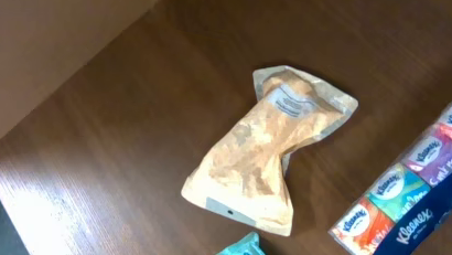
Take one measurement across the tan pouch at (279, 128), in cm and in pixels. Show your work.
True size: about 21.4 cm
Opposite edges: (232, 217), (308, 74)
Size in pixels = sqrt((308 - 232)^2 + (217 - 74)^2) = 162 px
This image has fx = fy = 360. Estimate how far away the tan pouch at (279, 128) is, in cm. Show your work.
Distance from the camera = focal length * true size / size in pixels = 360 * 21.4 / 162 = 47.6 cm
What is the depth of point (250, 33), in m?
0.53
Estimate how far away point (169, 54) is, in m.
0.55
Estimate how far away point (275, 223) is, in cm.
43.0
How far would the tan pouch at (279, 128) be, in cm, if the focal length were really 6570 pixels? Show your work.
Distance from the camera = focal length * true size / size in pixels = 6570 * 21.4 / 162 = 867.9 cm
